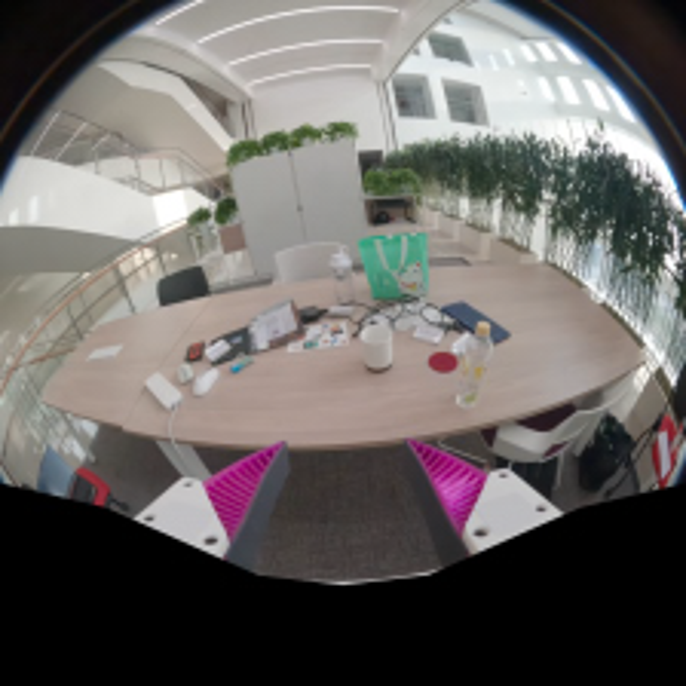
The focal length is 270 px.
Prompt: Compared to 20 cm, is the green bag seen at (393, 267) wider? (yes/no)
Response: Yes

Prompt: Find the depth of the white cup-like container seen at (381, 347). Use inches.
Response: 27.8 in

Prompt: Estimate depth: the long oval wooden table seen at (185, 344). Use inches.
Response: 41.0 in

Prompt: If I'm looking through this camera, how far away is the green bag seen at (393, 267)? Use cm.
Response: 101.1 cm

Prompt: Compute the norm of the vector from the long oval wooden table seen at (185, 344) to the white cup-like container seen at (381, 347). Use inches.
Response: 34.2 in

